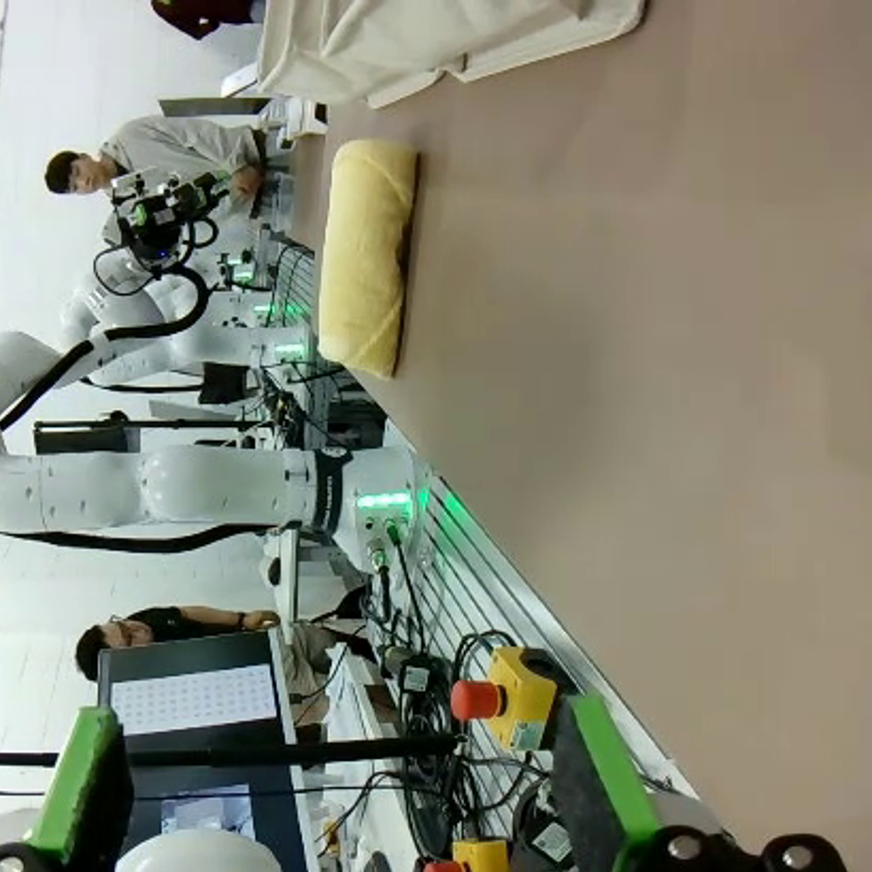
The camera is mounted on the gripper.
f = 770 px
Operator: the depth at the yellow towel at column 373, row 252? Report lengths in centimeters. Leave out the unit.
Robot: 67.4
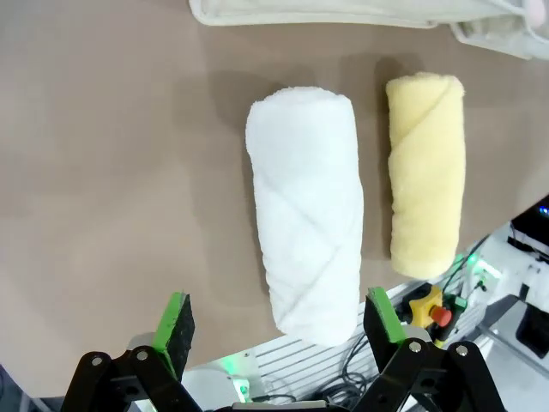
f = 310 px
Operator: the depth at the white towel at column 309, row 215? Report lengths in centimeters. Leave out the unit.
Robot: 21.6
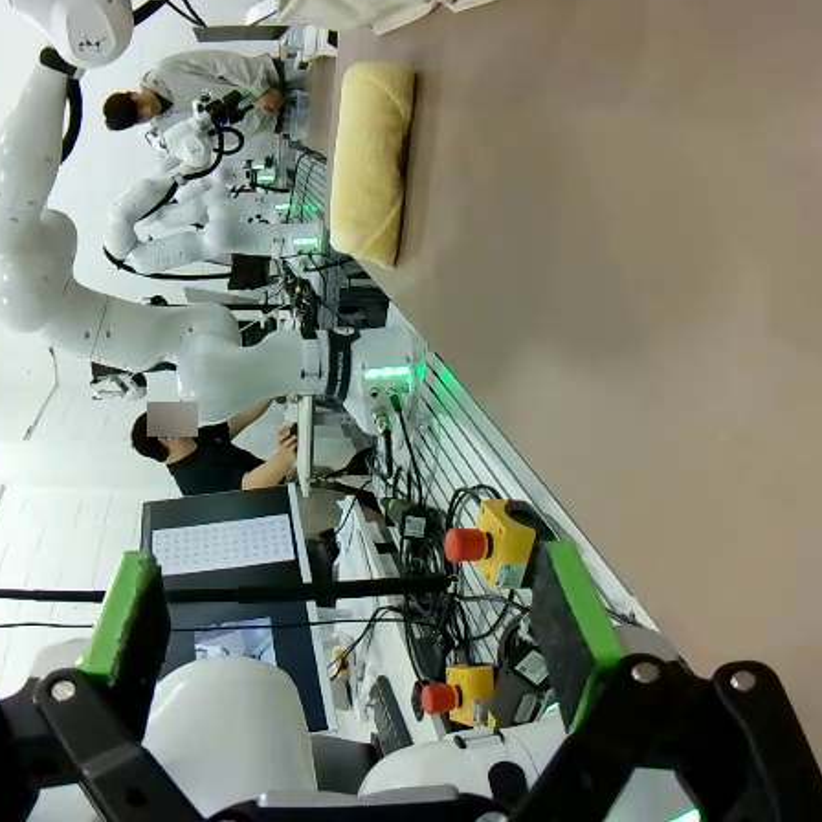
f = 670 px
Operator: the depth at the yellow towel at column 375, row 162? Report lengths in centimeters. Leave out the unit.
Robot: 67.5
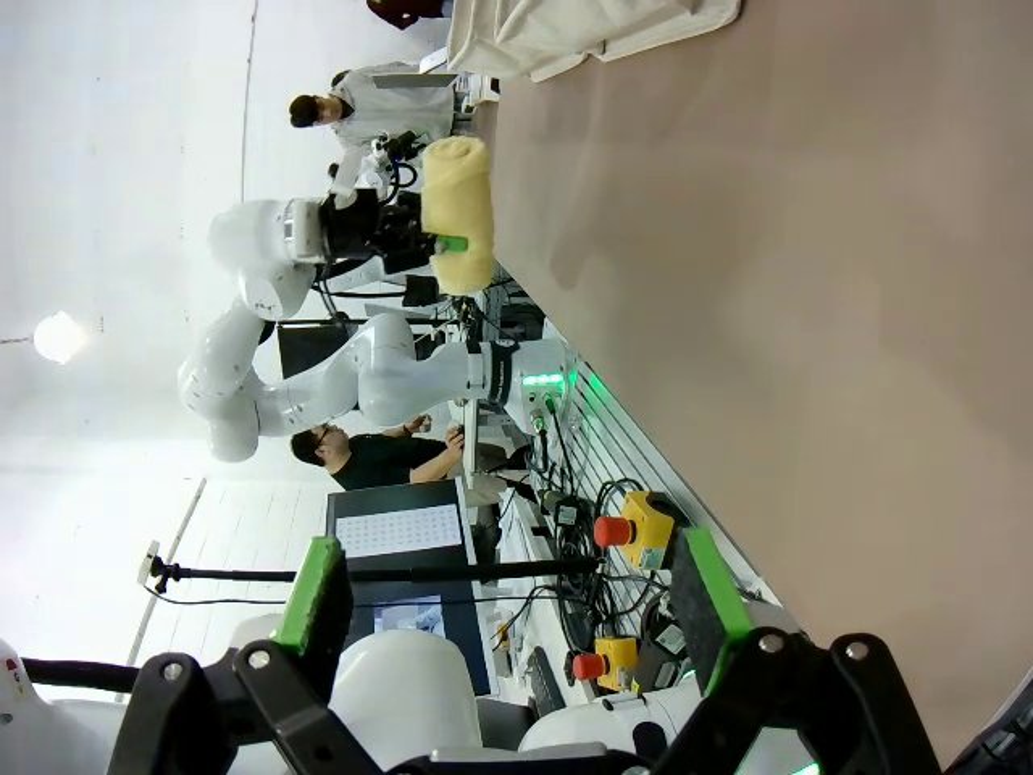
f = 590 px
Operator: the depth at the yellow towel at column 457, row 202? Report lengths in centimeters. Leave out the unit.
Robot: 66.8
